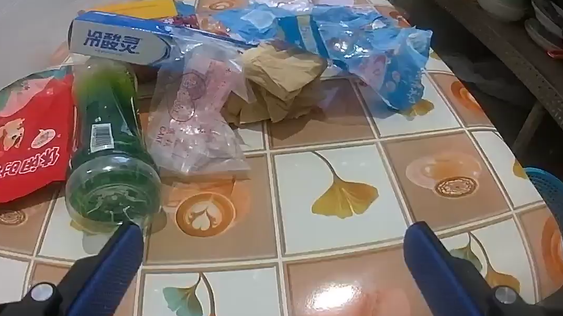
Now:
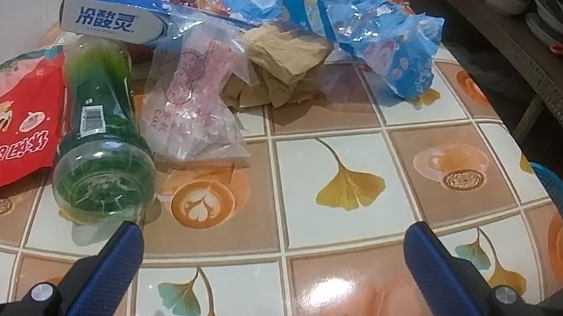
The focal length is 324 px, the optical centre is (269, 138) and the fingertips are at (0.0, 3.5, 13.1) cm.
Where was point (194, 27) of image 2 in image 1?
[195, 49]
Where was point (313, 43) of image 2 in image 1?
[307, 60]
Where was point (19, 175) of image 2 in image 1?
[31, 188]
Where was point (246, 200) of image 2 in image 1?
[246, 210]
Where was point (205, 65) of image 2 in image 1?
[206, 84]
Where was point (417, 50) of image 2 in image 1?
[407, 63]
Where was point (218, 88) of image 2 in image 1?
[218, 106]
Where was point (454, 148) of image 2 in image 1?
[447, 157]
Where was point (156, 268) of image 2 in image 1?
[161, 273]
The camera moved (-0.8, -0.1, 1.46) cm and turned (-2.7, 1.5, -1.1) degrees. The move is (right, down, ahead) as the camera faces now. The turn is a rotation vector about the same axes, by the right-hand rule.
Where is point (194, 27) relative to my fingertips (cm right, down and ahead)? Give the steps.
Match in image 1: (195, 49)
Lens distortion: small
Corrected for the turn = (195, 49) rotated by (2.7, -1.5, 1.1) degrees = (187, 30)
Disparity in x = 187 − 194 = -7 px, too small to triangulate
Estimated depth ≈ 23.9 cm
Right of the camera ≈ -5.9 cm
Down from the camera ≈ -8.7 cm
From the fingertips = (right, down, depth) − fingertips = (-5.9, -8.7, 23.9) − (0.0, 3.5, 13.1) = (-5.9, -12.2, 10.8) cm
If I closed now, would that point be between the fingertips? no
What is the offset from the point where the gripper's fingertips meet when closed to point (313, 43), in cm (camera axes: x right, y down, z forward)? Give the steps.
Match in image 1: (307, 60)
Lens distortion: small
Corrected for the turn = (307, 60) rotated by (2.7, -1.5, 1.1) degrees = (300, 45)
Disparity in x = 300 − 313 = -13 px
Pixels from centre = 300 − 269 = 31 px
Depth = (focal length × move right − pixels from centre × move ahead) / disparity = (324 × (-0.8) − 31 × 1.46) / (-13) = (-259.2 − 45.26) / (-13) = -304.46 / (-13) = 23.4 cm
Right of the camera ≈ 3.3 cm
Down from the camera ≈ -7.2 cm
From the fingertips = (right, down, depth) − fingertips = (3.3, -7.2, 23.4) − (0.0, 3.5, 13.1) = (3.3, -10.7, 10.3) cm
If I closed now, would that point be between the fingertips? no
